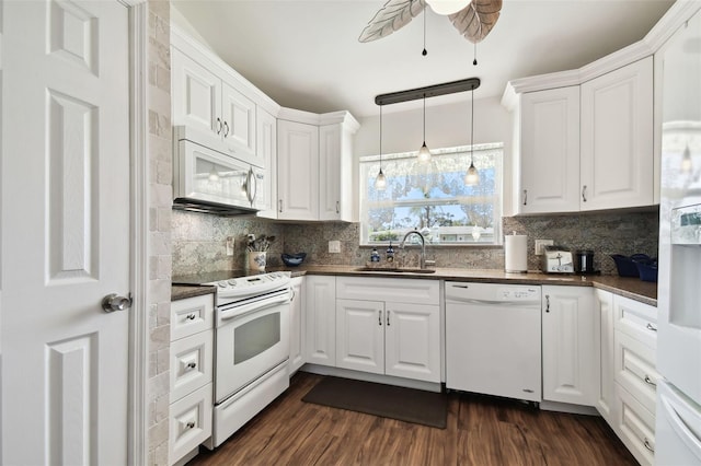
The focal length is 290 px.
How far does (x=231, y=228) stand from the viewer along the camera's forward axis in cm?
262

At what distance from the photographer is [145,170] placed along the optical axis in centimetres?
121

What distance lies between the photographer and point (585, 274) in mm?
2340

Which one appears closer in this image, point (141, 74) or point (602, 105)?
point (141, 74)

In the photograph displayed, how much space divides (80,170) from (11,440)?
847 mm

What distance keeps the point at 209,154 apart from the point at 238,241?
1028mm

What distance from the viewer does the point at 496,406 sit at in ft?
6.98

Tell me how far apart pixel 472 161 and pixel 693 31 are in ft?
6.54

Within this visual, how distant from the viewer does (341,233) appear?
323cm

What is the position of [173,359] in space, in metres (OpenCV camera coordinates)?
(-0.85, 0.61, 1.41)

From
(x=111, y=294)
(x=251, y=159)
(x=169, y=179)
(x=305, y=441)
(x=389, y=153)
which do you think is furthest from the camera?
(x=389, y=153)

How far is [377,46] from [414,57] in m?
0.31

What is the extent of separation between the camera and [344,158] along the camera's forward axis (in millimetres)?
2971

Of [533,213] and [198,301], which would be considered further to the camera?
[533,213]

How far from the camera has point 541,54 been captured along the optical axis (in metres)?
2.17

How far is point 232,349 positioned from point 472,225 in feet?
7.66

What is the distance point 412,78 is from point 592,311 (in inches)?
86.2

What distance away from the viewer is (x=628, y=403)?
155 centimetres

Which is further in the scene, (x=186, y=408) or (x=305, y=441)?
(x=305, y=441)

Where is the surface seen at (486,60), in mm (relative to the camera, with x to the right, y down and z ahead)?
(1045, -1321, 2250)

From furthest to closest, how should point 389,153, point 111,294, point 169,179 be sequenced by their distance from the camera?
1. point 389,153
2. point 169,179
3. point 111,294

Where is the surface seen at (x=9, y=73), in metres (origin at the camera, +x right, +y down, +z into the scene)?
(-0.99, -0.46, 0.86)

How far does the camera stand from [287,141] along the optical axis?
2.81 meters
